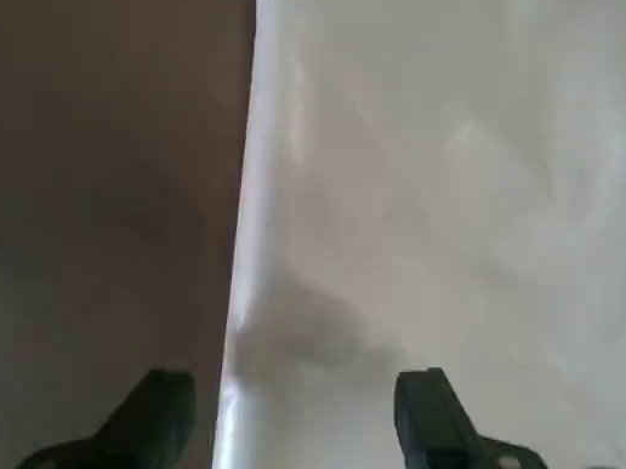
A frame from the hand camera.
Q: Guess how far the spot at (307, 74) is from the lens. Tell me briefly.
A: Depth: 162 millimetres.
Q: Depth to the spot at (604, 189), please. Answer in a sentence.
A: It's roughly 184 millimetres from the lens.
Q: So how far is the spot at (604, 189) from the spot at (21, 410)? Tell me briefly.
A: 239 millimetres or so.
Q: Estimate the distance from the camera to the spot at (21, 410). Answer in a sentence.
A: It's roughly 174 millimetres from the lens.
